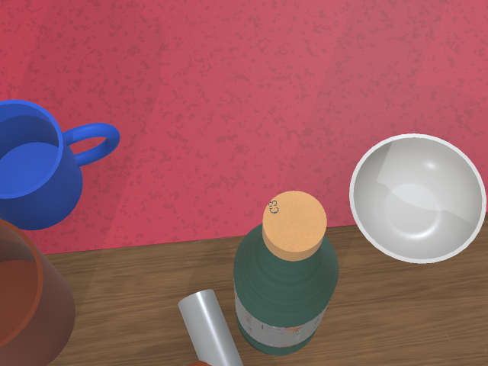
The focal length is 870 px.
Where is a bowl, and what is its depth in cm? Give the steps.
Location: (417, 198)
Endpoints: (417, 134), (417, 262)
Span in the image = 262 − 134 = 128 px
True span ≈ 9.6 cm
Distance from the camera = focal length × true span / span in the image = 870 × 9.6 / 128 = 65.2 cm
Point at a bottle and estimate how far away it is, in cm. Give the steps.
Location: (284, 275)
Endpoints: (234, 275), (338, 270)
Span in the image = √((338 − 234)² + (275 − 270)²) = 104 px
True span ≈ 5.8 cm
Distance from the camera = focal length × true span / span in the image = 870 × 5.8 / 104 = 48.5 cm
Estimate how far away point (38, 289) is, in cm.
52.2
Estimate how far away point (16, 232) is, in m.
0.534
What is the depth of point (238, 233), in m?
0.642
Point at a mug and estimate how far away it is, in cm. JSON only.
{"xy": [37, 158], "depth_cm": 65.8}
